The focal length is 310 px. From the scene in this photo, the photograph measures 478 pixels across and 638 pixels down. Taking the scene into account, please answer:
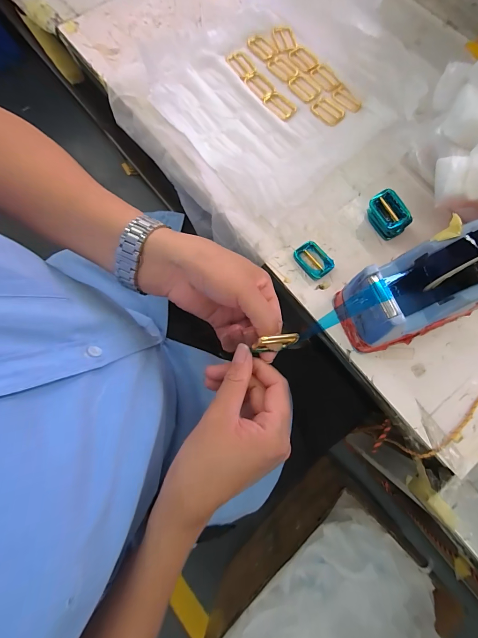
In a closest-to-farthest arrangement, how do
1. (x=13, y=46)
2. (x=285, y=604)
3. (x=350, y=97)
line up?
1. (x=350, y=97)
2. (x=285, y=604)
3. (x=13, y=46)

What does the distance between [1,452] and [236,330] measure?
0.604 ft

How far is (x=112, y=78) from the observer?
0.444m

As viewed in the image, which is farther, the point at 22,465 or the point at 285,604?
the point at 285,604

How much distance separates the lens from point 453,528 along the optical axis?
0.269 m

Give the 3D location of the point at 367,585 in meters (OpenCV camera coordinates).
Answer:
(0.257, 0.505, 0.595)

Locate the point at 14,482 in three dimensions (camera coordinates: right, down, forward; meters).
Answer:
(-0.122, 0.090, 0.207)

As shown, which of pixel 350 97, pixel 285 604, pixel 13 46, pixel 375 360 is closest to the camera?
pixel 375 360

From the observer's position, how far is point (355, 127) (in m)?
0.371

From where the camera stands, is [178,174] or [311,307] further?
[178,174]

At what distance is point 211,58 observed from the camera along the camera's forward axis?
427 millimetres

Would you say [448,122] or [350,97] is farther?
[350,97]

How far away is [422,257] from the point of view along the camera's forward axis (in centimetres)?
26.0

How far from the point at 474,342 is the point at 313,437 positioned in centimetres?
25.0

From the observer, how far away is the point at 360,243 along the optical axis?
0.349 meters

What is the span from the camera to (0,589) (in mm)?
185

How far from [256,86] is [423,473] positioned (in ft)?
1.741

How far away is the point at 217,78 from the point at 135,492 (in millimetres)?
504

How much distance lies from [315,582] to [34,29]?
143.4cm

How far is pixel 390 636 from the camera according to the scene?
553 mm

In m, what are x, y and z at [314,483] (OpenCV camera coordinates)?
(0.211, 0.417, 0.807)

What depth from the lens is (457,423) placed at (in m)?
0.282
